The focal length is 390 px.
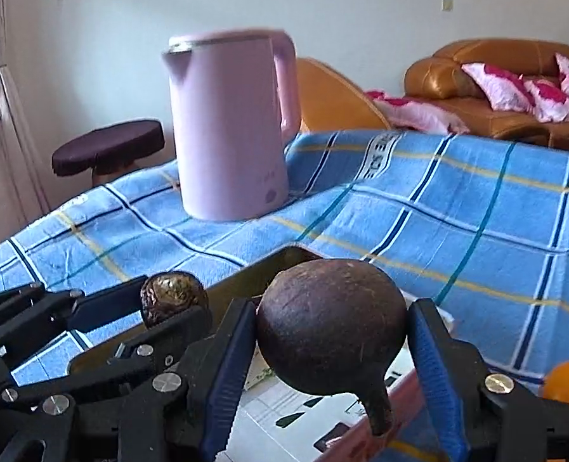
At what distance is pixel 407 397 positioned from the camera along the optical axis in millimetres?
183

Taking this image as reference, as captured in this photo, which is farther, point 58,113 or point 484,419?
point 58,113

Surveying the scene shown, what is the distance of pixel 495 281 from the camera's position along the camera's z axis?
0.954 ft

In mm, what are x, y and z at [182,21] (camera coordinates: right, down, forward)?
(-618, -1180, 1952)

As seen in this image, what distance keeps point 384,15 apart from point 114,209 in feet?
7.74

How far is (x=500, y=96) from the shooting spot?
1882mm

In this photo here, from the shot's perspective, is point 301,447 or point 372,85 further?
point 372,85

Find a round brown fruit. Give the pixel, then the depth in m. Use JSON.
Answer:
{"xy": [332, 334], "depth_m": 0.105}

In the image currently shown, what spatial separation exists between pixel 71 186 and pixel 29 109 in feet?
1.92

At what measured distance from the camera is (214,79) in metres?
0.38

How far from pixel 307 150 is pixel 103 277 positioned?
12.55 inches

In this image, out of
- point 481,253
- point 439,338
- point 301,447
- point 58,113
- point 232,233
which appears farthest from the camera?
point 58,113

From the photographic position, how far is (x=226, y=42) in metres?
0.37

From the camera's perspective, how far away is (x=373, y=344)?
10.6cm

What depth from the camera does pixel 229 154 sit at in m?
0.42

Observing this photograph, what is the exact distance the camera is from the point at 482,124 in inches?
68.26

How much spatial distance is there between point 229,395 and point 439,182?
36.6 cm

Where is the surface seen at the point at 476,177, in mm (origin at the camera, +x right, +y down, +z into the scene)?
(209, -57, 388)
